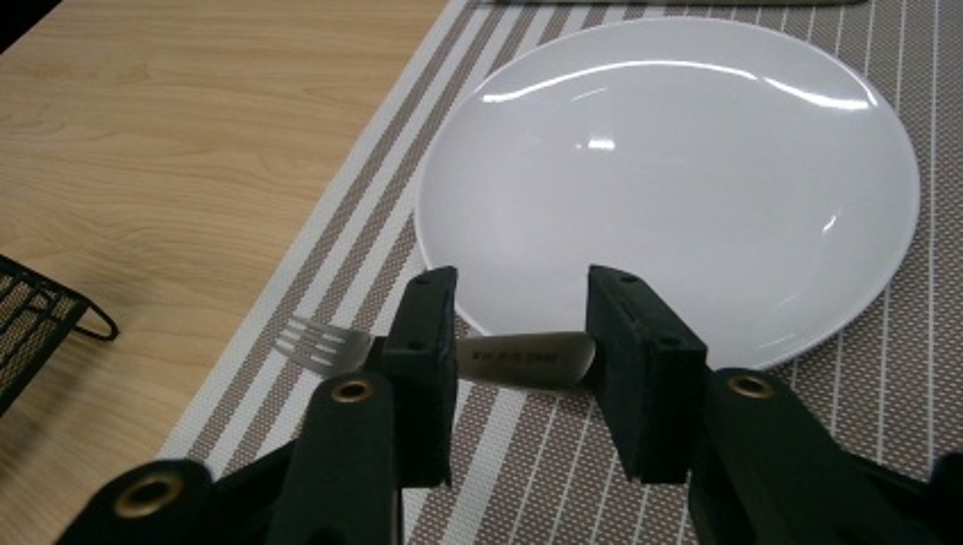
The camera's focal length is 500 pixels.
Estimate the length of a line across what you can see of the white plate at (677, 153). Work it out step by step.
Real size ~ 19.7 cm
Edges: (430, 151), (913, 222)
Size in pixels = sqrt((913 - 430)**2 + (222 - 151)**2) = 488 px
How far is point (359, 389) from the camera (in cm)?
7.1
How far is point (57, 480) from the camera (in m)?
0.227
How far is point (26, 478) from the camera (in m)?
0.232
